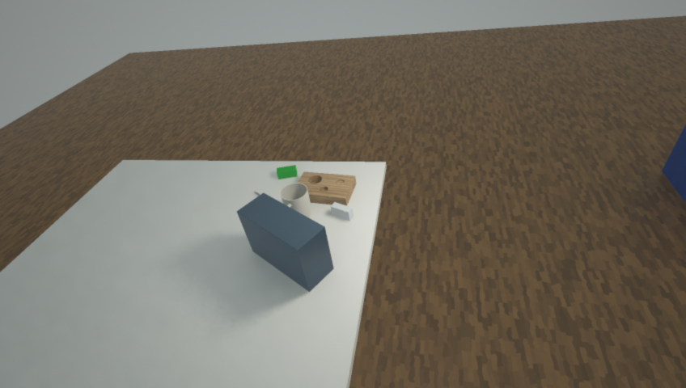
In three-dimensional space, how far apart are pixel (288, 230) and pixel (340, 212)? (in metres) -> 0.252
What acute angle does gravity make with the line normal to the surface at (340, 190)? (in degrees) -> 0
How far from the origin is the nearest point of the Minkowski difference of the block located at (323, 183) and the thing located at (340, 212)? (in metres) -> 0.024
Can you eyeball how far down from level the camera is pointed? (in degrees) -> 39
